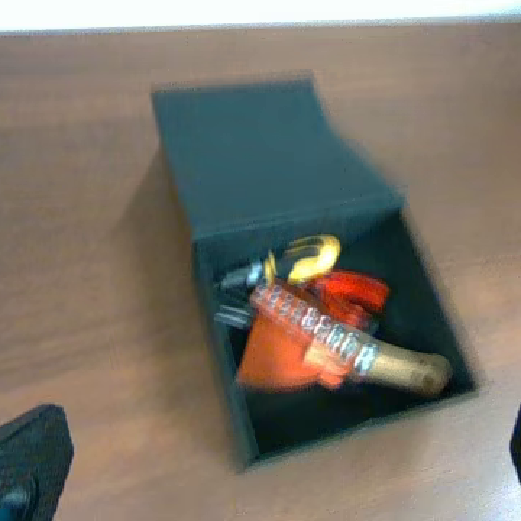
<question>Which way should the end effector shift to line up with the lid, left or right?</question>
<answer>Left</answer>
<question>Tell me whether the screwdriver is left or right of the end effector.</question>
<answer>Right</answer>
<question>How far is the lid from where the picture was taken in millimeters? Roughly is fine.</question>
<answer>483 millimeters</answer>
